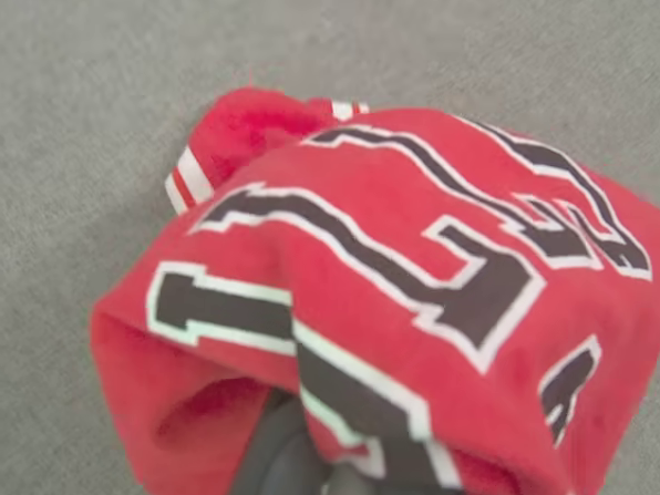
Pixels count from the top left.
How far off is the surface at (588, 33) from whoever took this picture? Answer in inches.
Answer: Around 10.6 inches.
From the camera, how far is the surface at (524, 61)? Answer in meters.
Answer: Around 0.258 meters.
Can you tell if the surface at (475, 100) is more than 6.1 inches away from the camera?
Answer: Yes.
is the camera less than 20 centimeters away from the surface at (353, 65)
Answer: No.
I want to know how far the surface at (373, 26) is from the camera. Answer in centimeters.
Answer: Around 24.8 centimeters.
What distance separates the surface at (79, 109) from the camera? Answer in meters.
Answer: Around 0.220 meters.
